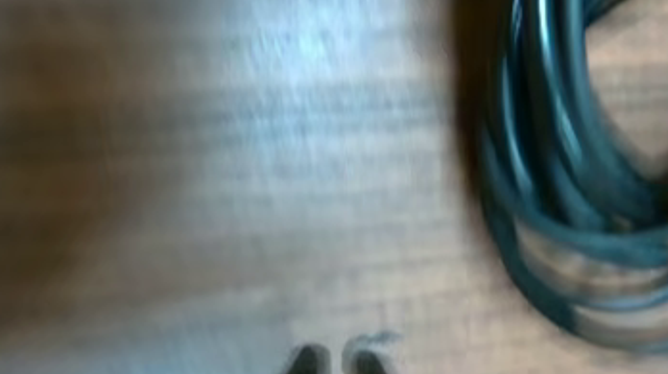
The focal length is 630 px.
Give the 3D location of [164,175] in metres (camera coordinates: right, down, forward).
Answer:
(-0.029, -0.002, 0.109)

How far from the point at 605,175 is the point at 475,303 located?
37 millimetres

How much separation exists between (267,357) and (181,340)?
1.7cm

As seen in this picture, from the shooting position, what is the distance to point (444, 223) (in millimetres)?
125

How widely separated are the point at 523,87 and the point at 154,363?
83 millimetres

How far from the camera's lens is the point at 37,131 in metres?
0.10

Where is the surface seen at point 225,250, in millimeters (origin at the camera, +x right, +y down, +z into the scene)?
(-20, 11, 114)

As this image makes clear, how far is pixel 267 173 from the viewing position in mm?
113

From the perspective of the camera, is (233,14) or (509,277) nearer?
(233,14)

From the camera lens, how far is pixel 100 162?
0.346ft

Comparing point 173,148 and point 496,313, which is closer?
point 173,148

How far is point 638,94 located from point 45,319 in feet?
0.41

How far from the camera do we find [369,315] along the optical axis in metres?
0.12

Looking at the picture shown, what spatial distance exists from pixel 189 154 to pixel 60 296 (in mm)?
32

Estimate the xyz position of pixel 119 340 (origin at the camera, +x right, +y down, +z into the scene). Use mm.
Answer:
(-38, 27, 112)

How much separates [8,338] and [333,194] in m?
0.06

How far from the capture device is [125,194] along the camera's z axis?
10.8 cm

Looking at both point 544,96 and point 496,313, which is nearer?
point 544,96

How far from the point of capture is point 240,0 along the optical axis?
0.350ft

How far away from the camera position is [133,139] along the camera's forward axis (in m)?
0.11

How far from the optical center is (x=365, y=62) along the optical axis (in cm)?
11.5
